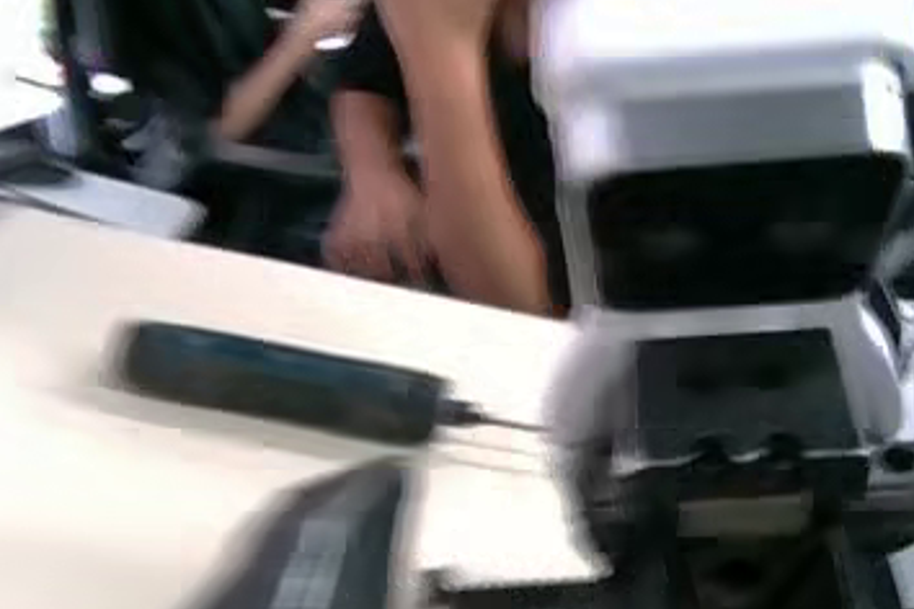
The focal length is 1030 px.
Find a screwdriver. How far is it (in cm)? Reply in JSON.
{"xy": [171, 362], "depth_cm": 50.4}
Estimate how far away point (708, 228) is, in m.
0.133
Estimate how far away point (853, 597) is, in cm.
15.1
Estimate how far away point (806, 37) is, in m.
0.120
